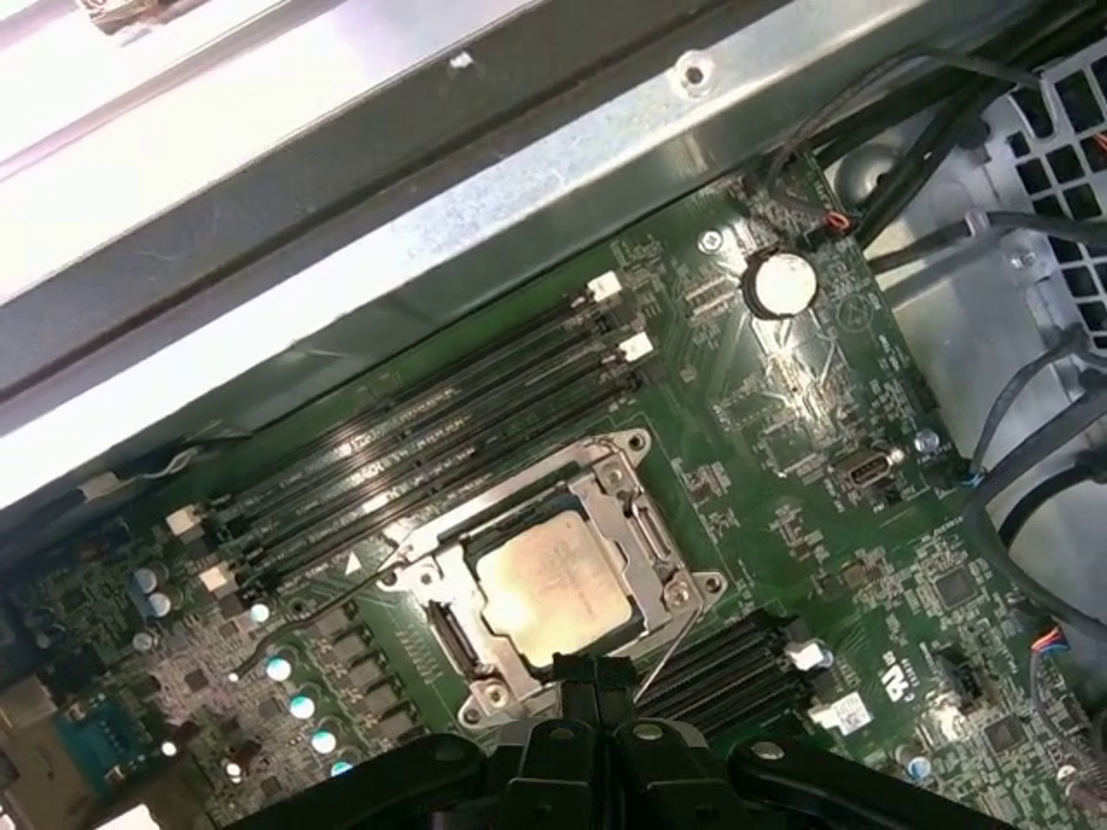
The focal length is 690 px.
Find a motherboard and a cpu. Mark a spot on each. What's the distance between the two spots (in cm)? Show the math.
Motherboard: pixel (813, 434), depth ≈ 23.4 cm
Cpu: pixel (550, 593), depth ≈ 22.7 cm
Difference in the image plane ≈ 10.4 cm
Depth difference = 23.4 - 22.7 = 0.7 cm
Total distance = √(difference in the image plane² + depth difference²) = √(10.4² + 0.7²) = 10.4 cm
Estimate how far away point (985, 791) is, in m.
0.25
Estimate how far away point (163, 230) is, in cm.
7.3
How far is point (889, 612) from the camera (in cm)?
24.1
